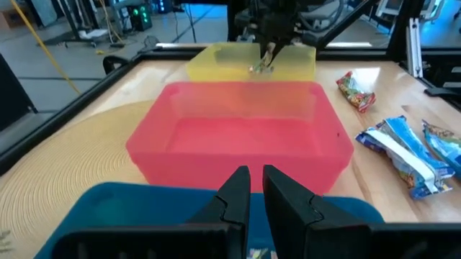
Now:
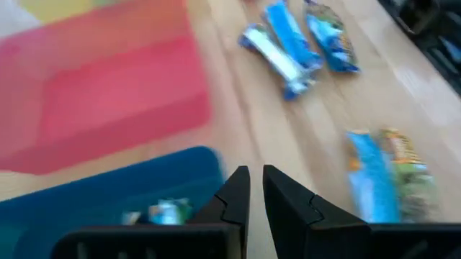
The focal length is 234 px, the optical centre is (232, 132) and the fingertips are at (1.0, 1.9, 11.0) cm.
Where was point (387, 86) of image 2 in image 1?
out of view
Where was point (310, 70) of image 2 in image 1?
[441, 176]
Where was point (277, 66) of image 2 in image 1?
[409, 163]
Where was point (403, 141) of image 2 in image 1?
out of view
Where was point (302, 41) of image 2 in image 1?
[426, 153]
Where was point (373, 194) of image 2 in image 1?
out of view
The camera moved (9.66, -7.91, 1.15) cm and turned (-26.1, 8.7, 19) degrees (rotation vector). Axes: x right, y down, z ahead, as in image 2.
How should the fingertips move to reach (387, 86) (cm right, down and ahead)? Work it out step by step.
Match in image 1: out of view, so can't triangulate
Estimated depth ≈ 26.9 cm
Right of the camera ≈ 18.1 cm
Down from the camera ≈ -5.3 cm
From the fingertips = (right, down, depth) - fingertips = (18.1, -5.3, 26.9) - (1.0, 1.9, 11.0) = (17.1, -7.2, 15.9) cm
Would closing now pinch that exact spot? no
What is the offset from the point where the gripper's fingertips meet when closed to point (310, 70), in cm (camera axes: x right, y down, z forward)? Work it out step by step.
Match in image 1: (441, 176)
Lens distortion: small
With the camera's turn undone = (441, 176) rotated by (26.1, -8.7, -19) degrees = (384, 6)
Disparity in x = 384 - 310 = 74 px
Pixels from centre = 384 - 232 = 152 px
Depth = (focal length * move right - pixels from centre * move ahead) / disparity = (234 * 9.66 - 152 * 1.15) / 74 = (2260.44 - 174.8) / 74 = 2085.64 / 74 = 28.2 cm
Right of the camera = (x - centre x) * depth / focal length = (310 - 232) * 28.2 / 234 = 9.4 cm
Down from the camera = (y - centre y) * depth / focal length = (70 - 132) * 28.2 / 234 = -7.5 cm
From the fingertips = (right, down, depth) - fingertips = (9.4, -7.5, 28.2) - (1.0, 1.9, 11.0) = (8.4, -9.4, 17.2) cm
Would closing now pinch that exact spot? no
